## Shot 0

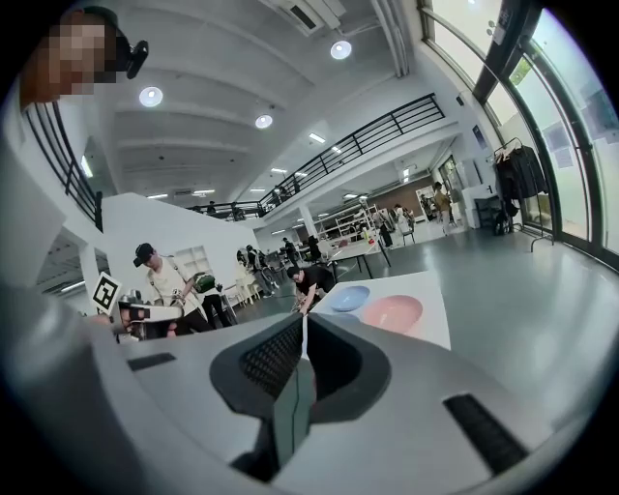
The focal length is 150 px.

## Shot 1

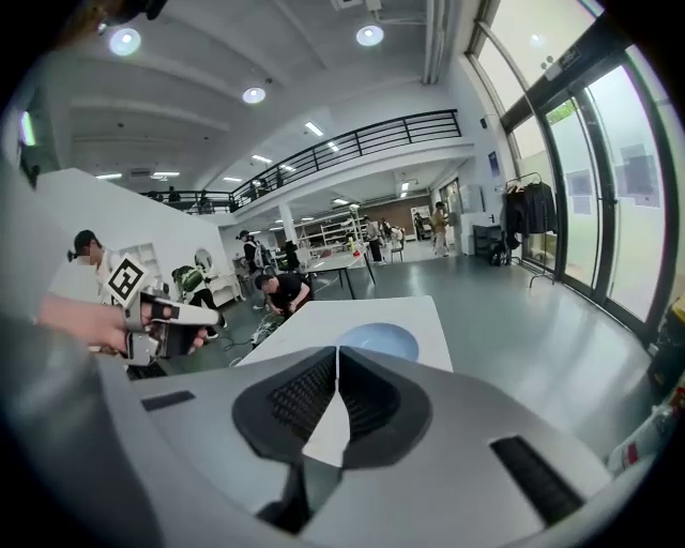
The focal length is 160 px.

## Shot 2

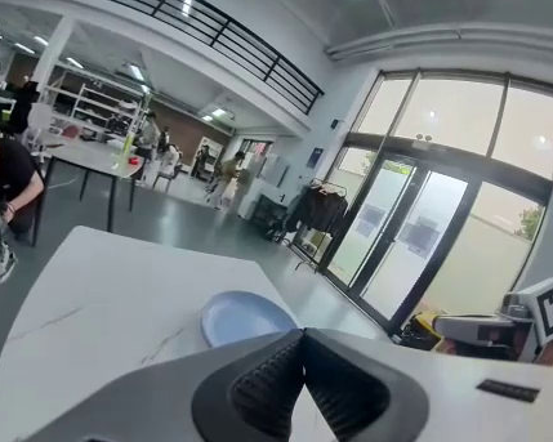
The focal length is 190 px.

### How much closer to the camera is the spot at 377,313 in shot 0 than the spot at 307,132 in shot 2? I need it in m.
3.79m

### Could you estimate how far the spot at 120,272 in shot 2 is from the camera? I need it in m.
0.43m

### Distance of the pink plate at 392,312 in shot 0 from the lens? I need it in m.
0.55m

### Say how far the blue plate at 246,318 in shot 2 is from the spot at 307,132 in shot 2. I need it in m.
4.62m

